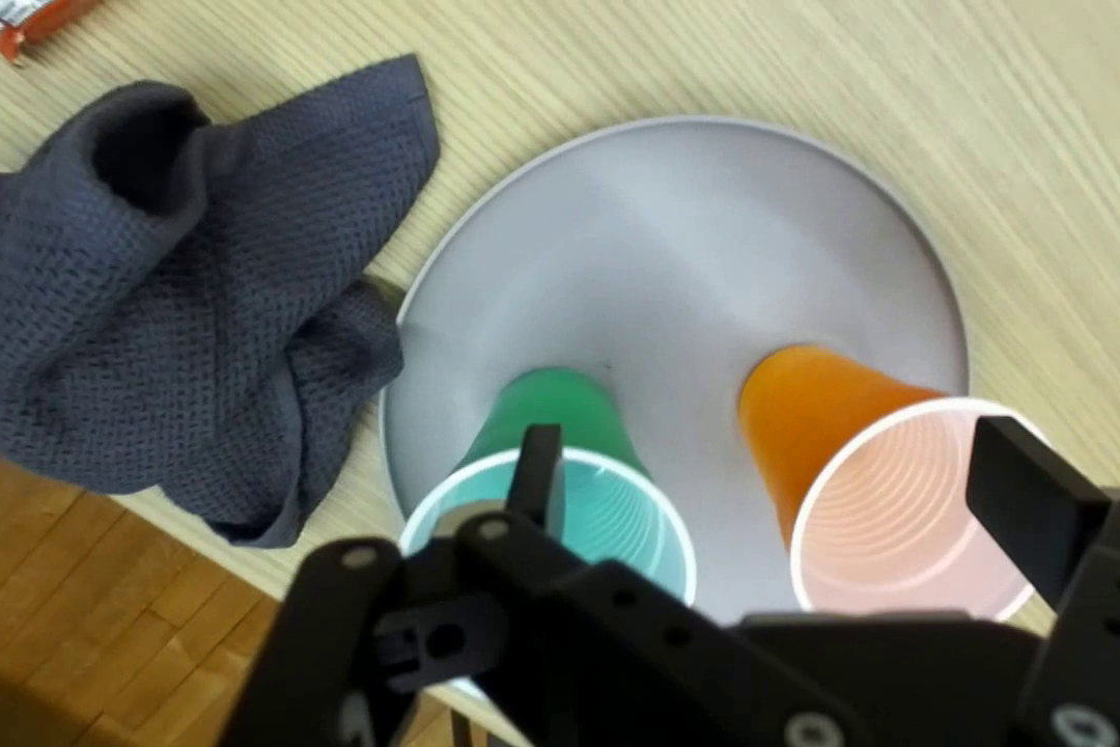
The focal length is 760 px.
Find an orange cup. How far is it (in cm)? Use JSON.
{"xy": [860, 437], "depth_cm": 23.2}
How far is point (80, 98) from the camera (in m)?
0.284
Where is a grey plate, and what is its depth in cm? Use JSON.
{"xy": [689, 245], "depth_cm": 32.1}
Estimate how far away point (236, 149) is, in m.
0.273
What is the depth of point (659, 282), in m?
0.326
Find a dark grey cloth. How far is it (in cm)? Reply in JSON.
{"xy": [177, 351], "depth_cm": 27.8}
